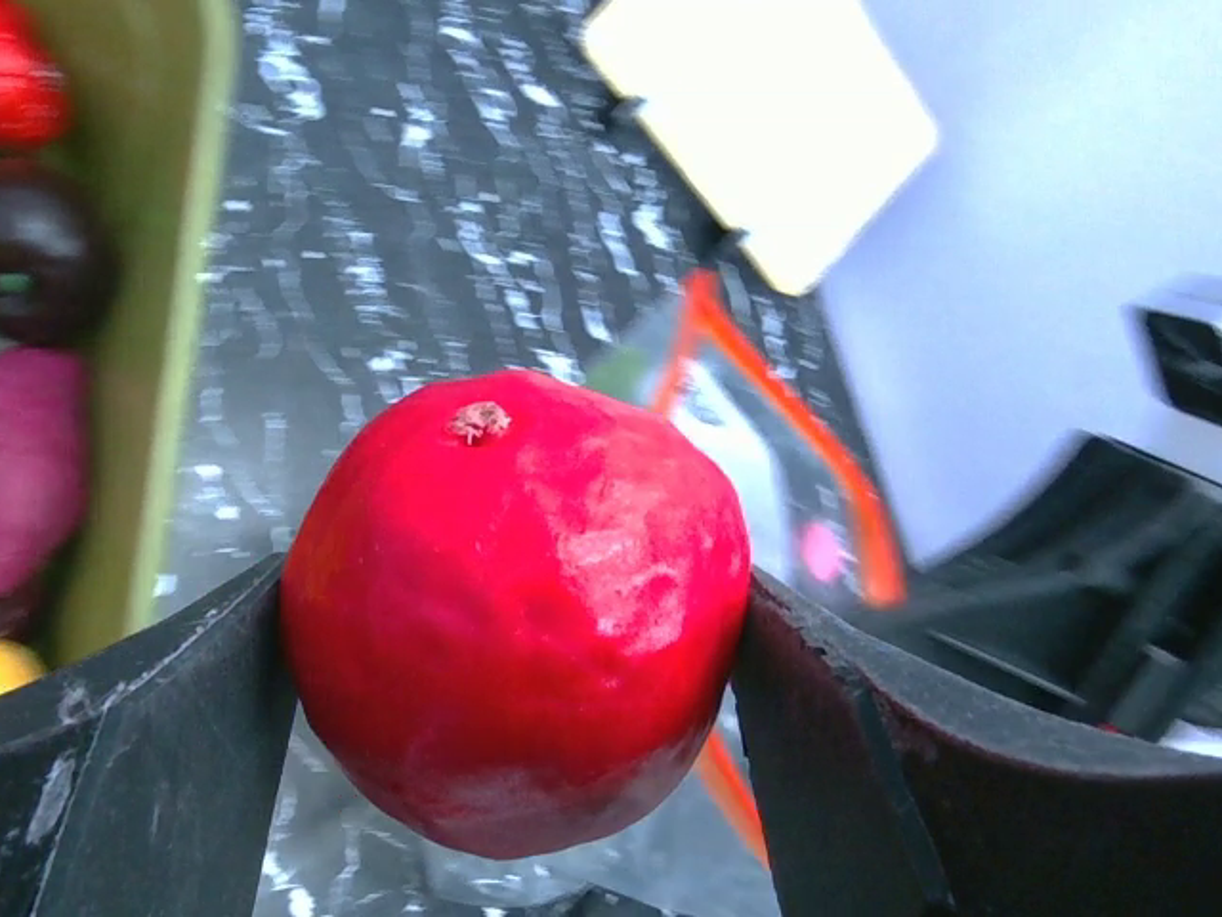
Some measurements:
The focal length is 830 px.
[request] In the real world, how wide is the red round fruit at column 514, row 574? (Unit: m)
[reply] 0.064 m
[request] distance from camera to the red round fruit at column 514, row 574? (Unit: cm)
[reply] 10.1 cm
